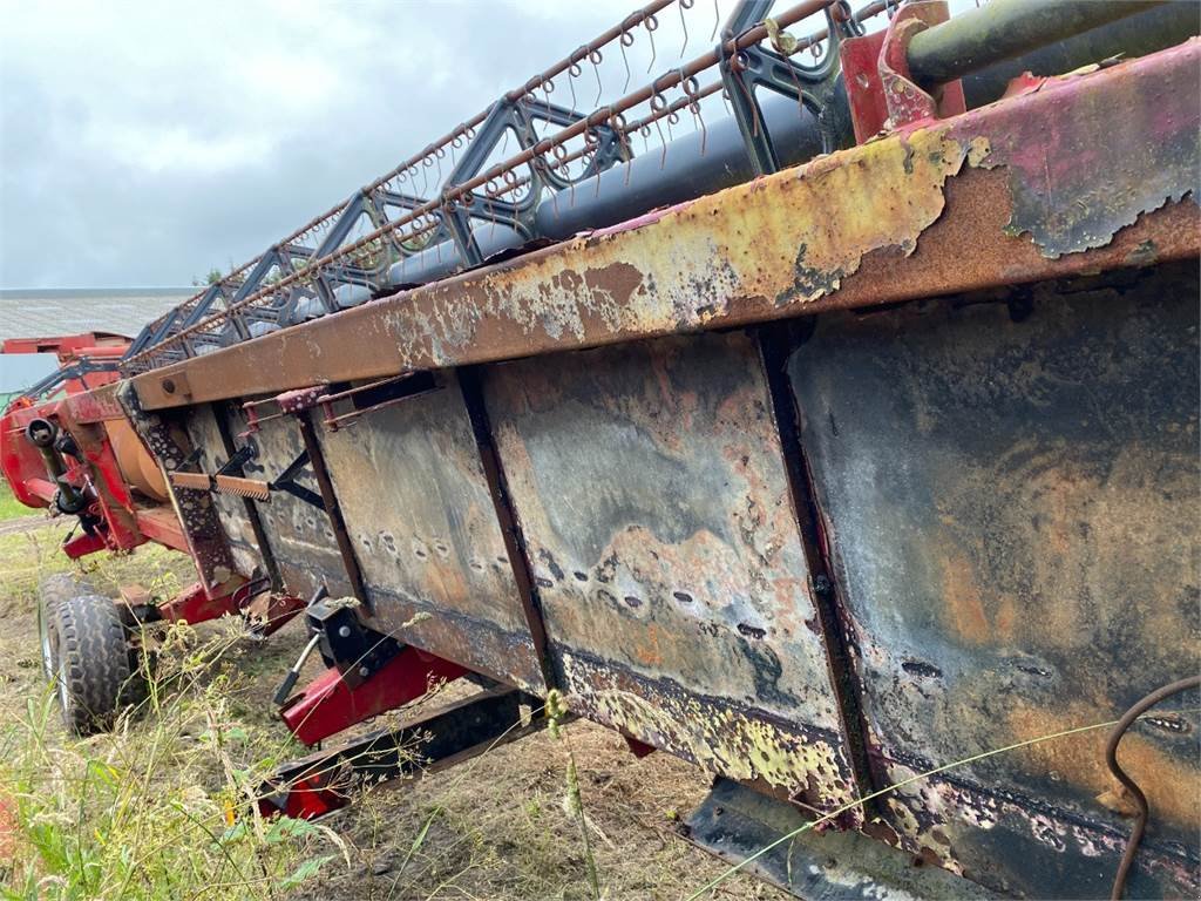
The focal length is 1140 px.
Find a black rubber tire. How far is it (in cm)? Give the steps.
Location: (90, 662)
Opposite edges: (82, 595), (99, 731)
Size in pixels = √((99 − 82)² + (731 − 595)²) = 137 px
Physical size ≈ 55.6 cm
Depth = focal length × physical size / size in pixels = 1140 × 55.6 / 137 = 462.7 cm
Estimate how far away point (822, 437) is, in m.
2.02
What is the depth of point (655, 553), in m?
2.38
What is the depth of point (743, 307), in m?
1.84
